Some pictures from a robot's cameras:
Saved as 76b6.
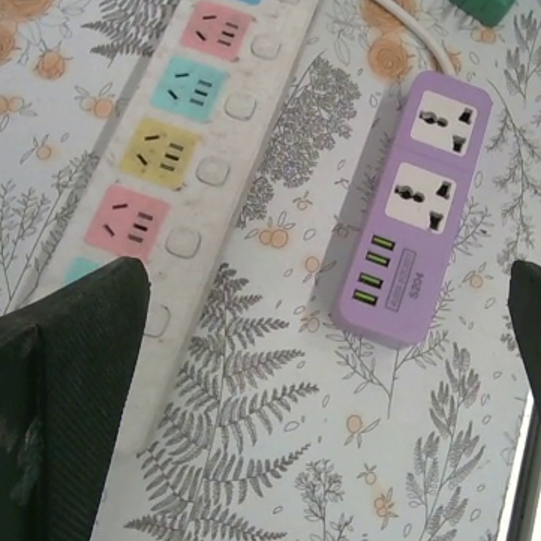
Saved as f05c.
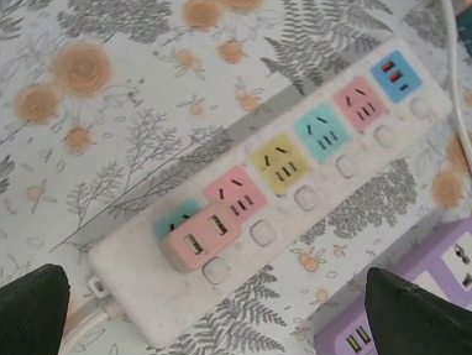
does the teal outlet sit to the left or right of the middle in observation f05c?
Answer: right
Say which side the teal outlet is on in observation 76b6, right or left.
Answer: left
